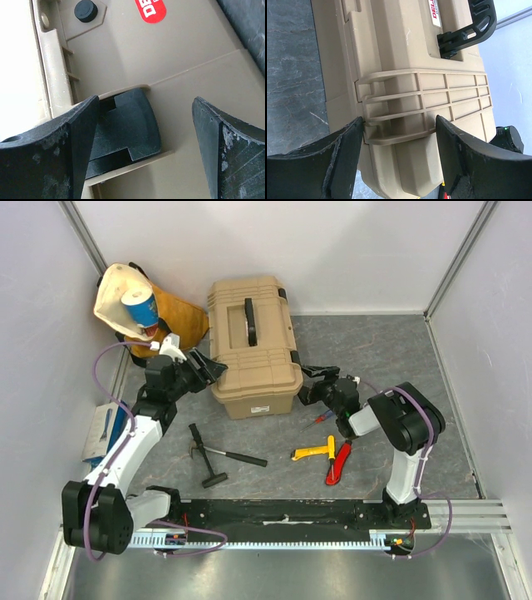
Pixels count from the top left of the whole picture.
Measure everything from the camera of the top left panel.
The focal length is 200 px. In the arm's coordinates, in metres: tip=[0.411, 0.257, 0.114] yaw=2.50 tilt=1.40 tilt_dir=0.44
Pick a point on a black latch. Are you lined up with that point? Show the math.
Black latch: at (123, 130)
Spot straight below the gripper: (144, 101)
Error right in the image ≈ 0.012 m (measured parallel to the ground, though from here the point appears left of the landing spot)
Error up in the image ≈ 0.011 m (measured parallel to the ground, though from here the point appears below the landing spot)
Image right, in the arm's axes = (cos(yaw), sin(yaw)) = (cos(2.50), sin(2.50)) = (-0.801, 0.598)
Image up, in the arm's axes = (-sin(yaw), cos(yaw)) = (-0.598, -0.801)
Move = error right * image right + error up * image up = 0.012 * (-0.801, 0.598) + 0.011 * (-0.598, -0.801) = (-0.016, -0.002) m
Target = tip + move = (0.411, 0.257) + (-0.016, -0.002) = (0.395, 0.255) m
Length of the move = sqrt((-0.016)^2 + (-0.002)^2) = 0.016 m
Lined up (within 0.02 m)? 0.016 < 0.02, so yes
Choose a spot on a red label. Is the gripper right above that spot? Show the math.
Red label: at (146, 0)
Spot straight below the gripper: (144, 101)
Error right in the image ≈ -0.066 m
Error up in the image ≈ -0.098 m (measured parallel to the ground, though from here the point appears above the landing spot)
Image right, in the arm's axes = (cos(yaw), sin(yaw)) = (cos(2.50), sin(2.50)) = (-0.801, 0.598)
Image up, in the arm's axes = (-sin(yaw), cos(yaw)) = (-0.598, -0.801)
Move = error right * image right + error up * image up = -0.066 * (-0.801, 0.598) + (-0.098) * (-0.598, -0.801) = (0.111, 0.039) m
Target = tip + move = (0.411, 0.257) + (0.111, 0.039) = (0.522, 0.296) m
Length of the move = sqrt(0.111^2 + 0.039^2) = 0.118 m
Lined up (within 0.02 m)? 0.118 >= 0.02, so no
